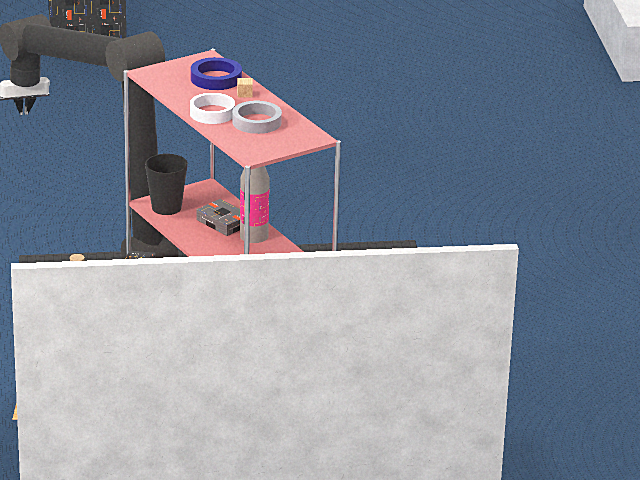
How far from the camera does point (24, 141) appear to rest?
294.94 inches

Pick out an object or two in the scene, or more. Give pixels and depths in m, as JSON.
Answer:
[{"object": "cup", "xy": [166, 182], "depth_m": 5.126}]

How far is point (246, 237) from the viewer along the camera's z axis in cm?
479.4

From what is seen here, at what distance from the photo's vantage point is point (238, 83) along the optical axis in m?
4.968

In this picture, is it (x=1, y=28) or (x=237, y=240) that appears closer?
(x=237, y=240)

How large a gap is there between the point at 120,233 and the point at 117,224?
0.053 metres

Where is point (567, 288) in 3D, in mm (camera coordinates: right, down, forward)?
(690, 135, 6811)

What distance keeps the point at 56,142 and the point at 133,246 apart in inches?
84.37

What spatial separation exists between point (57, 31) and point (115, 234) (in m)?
1.569

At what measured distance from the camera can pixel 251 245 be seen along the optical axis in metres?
5.075

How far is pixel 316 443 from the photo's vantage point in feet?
15.603

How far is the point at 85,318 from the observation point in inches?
179.16

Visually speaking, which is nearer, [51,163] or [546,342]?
[546,342]

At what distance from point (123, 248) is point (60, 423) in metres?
0.858

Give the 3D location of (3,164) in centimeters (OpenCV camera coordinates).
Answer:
(-95.3, -22.7, 735.9)

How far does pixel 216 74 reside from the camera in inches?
199.61

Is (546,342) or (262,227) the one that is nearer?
(262,227)

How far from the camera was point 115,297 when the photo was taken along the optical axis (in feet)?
14.882
